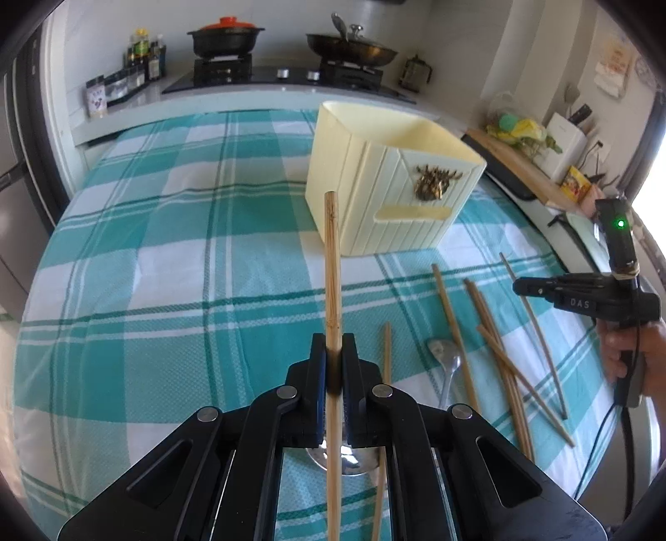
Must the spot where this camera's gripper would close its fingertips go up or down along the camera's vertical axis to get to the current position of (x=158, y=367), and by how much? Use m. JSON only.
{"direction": "down", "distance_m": 0.036}

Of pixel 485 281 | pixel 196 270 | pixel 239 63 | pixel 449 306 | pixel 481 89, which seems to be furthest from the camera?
pixel 481 89

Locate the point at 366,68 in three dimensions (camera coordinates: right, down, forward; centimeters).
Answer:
(12.2, -70.2, 65.9)

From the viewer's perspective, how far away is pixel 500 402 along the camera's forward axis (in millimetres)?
188

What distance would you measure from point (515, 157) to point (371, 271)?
0.614 meters

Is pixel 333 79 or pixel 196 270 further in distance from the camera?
pixel 333 79

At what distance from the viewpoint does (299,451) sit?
145 millimetres

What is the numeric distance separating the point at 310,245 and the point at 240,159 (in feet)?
0.668

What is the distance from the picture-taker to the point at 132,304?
0.180 metres

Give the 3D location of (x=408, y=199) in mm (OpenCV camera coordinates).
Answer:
(71, -69, 218)

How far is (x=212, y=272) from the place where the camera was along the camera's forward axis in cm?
21.9

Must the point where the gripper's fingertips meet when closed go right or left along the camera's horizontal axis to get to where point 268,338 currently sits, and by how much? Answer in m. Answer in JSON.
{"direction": "left", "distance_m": 0.049}

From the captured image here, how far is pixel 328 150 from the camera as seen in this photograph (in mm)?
221

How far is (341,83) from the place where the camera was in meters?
0.630

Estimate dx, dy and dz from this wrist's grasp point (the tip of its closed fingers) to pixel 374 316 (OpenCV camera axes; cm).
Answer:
(3.9, 0.1, 9.5)

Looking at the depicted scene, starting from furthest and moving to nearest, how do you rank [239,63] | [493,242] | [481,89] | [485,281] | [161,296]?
[481,89], [239,63], [493,242], [485,281], [161,296]

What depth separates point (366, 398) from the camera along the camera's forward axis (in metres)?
0.075

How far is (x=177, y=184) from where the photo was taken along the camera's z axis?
28.9cm

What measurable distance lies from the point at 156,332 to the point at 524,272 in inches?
18.66

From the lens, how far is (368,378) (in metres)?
0.085

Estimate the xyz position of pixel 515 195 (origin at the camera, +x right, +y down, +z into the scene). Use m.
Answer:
(0.413, -0.179, 0.446)

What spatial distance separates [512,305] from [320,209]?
0.269 meters

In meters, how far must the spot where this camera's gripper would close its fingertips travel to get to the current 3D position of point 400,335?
0.108

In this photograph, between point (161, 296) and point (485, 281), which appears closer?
point (161, 296)

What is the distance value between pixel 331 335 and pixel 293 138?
423mm

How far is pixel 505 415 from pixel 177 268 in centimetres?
34.7
